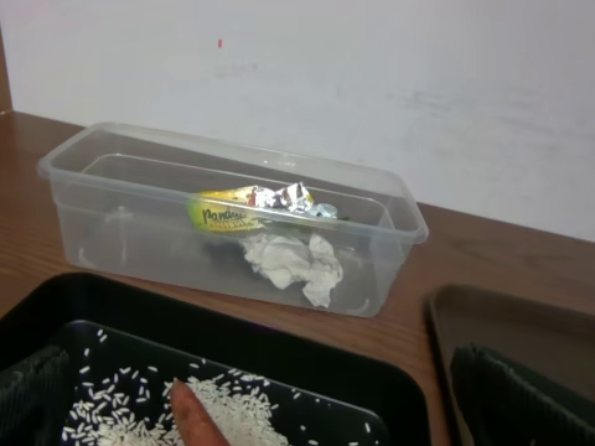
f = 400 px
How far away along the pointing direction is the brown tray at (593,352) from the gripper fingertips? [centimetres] 21.1 cm
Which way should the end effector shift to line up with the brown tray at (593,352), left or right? Right
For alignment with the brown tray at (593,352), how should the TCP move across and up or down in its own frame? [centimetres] Right: 31.0 cm and down: 19.9 cm
